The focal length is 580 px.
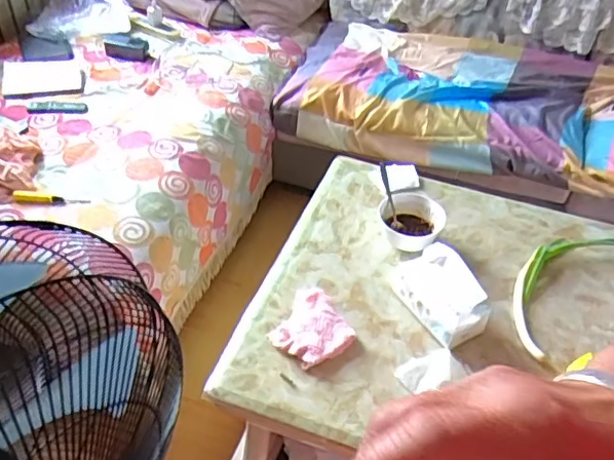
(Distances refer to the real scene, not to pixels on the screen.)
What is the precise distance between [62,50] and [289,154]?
2.405 feet

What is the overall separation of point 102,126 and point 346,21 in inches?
37.79

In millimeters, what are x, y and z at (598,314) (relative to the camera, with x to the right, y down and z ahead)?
(536, 156, 1055)

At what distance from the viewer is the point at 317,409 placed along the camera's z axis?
2.928 ft

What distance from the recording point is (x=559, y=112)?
63.69 inches

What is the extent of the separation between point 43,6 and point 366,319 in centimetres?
160.9

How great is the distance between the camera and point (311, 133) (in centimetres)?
174.4

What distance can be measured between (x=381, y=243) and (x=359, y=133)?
0.61m

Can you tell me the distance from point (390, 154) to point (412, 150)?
0.222 feet

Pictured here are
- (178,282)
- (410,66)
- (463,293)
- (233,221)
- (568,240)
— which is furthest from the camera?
(410,66)

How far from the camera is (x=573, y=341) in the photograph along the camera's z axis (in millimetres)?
1010

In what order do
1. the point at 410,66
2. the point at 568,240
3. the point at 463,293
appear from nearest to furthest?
the point at 463,293 < the point at 568,240 < the point at 410,66

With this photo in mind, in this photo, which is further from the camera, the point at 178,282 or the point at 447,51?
the point at 447,51

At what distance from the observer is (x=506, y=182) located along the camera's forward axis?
5.224 feet

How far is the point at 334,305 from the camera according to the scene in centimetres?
102.2

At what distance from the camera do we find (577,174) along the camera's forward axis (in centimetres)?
151.3

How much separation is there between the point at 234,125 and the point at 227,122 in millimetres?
38

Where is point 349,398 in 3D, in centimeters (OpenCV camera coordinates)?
(6.7, 26.7, 91.0)

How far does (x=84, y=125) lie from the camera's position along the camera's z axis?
1506 millimetres

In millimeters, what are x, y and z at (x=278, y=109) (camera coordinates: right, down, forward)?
(-84, -360, 1739)

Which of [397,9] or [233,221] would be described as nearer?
[233,221]

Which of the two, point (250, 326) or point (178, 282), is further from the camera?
point (178, 282)

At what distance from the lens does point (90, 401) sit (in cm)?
46.7
